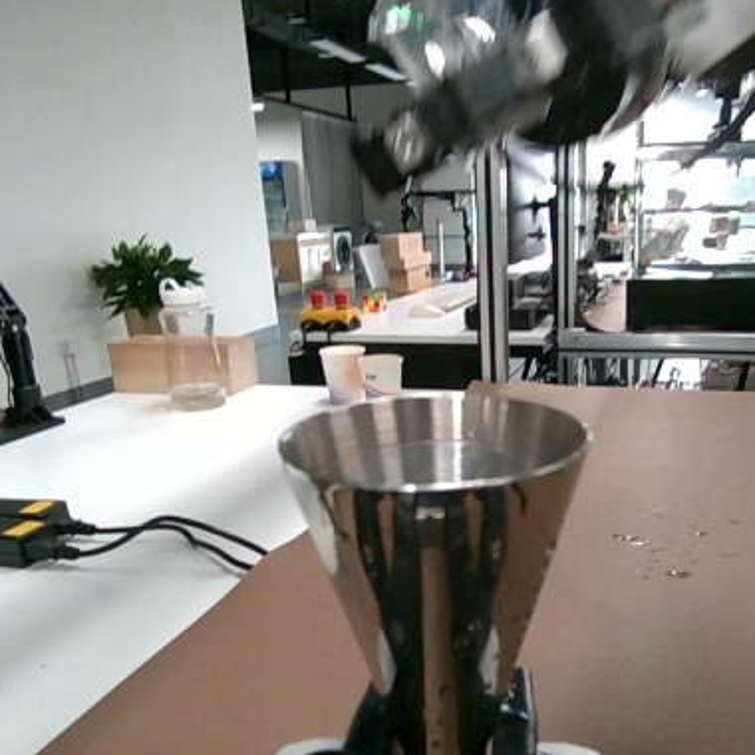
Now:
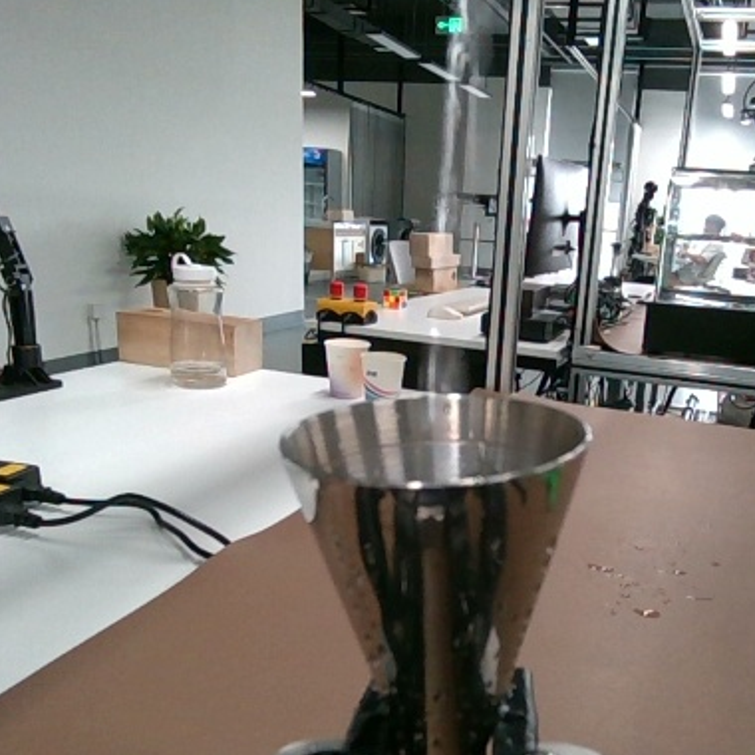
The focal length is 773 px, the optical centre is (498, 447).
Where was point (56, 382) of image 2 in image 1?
[59, 419]
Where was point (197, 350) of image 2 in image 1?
[194, 373]
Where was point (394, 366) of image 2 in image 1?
[392, 367]
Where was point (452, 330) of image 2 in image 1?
[436, 328]
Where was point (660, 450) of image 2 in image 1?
[659, 421]
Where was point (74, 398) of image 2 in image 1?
[80, 432]
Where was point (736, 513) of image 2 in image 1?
[745, 472]
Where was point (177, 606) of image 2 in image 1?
[230, 617]
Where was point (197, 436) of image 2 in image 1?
[210, 455]
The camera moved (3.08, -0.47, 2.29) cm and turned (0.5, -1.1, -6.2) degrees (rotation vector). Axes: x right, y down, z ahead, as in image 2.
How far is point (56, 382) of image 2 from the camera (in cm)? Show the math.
Match in image 1: (59, 419)
Lens distortion: small
Corrected for the turn = (59, 419) rotated by (-0.5, 1.1, 6.2) degrees = (84, 380)
Disparity in x = 84 - 56 = 28 px
Pixels from centre = 84 - 498 = -414 px
Depth = (focal length × move right - pixels from centre × move ahead) / disparity = (773 × 3.08 - (-414) × 2.29) / 28 = (2380.84 - (-948.06)) / 28 = 3328.9 / 28 = 118.9 cm
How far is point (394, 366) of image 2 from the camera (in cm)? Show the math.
Match in image 1: (392, 367)
Lens distortion: small
Corrected for the turn = (392, 367) rotated by (-0.5, 1.1, 6.2) degrees = (416, 364)
Disparity in x = 416 - 394 = 22 px
Pixels from centre = 416 - 498 = -82 px
Depth = (focal length × move right - pixels from centre × move ahead) / disparity = (773 × 3.08 - (-82) × 2.29) / 22 = (2380.84 - (-187.78)) / 22 = 2568.62 / 22 = 116.8 cm
